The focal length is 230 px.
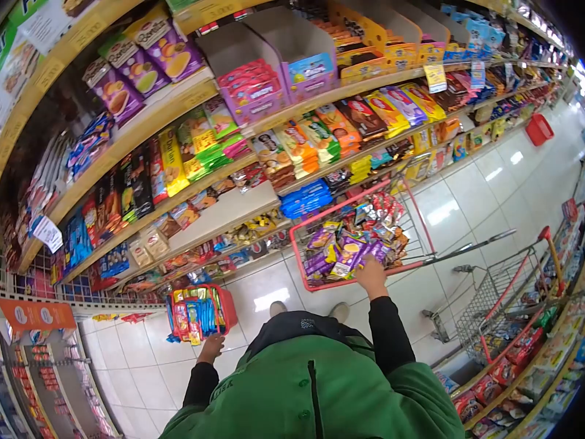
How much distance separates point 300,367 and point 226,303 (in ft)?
2.979

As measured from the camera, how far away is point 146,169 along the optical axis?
46.2cm

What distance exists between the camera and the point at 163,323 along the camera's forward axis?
3.736 feet

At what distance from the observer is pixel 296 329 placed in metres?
0.403

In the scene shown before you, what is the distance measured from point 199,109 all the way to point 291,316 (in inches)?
19.19

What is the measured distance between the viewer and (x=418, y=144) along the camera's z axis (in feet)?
2.620

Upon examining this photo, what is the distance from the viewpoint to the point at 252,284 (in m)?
1.242

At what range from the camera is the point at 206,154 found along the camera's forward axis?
0.401 metres

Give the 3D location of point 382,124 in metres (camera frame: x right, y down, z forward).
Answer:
(0.244, -0.251, 0.529)

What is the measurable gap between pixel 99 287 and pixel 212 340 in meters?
0.595

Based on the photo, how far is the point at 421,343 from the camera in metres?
0.927

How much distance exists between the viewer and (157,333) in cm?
112.4

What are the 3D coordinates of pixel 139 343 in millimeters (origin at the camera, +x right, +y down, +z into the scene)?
(-1055, 879, 1123)

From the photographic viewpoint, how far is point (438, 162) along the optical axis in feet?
3.240

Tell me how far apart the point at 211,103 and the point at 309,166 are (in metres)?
0.285

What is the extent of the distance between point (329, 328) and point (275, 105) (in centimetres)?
44.8

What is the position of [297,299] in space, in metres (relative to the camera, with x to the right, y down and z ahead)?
(0.030, 0.436, 1.184)

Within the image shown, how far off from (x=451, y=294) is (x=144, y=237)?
1468 millimetres
